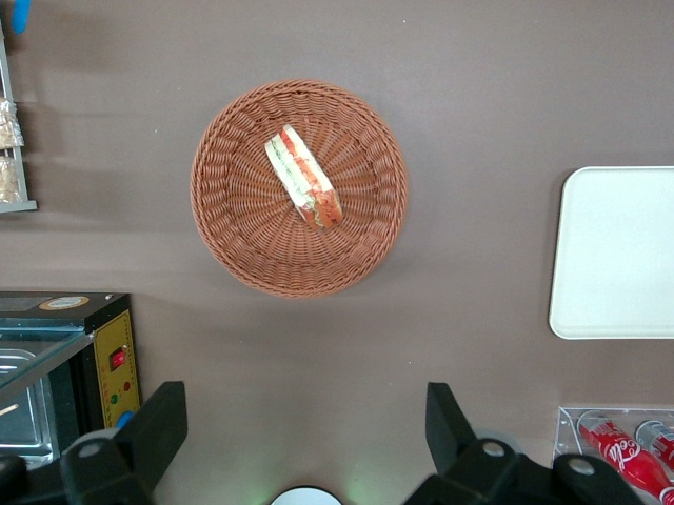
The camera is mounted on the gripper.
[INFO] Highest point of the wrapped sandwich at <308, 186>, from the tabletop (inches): 5.2
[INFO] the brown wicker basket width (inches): 11.4
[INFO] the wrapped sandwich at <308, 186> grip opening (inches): 1.9
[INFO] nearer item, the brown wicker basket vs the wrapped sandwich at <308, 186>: wrapped sandwich
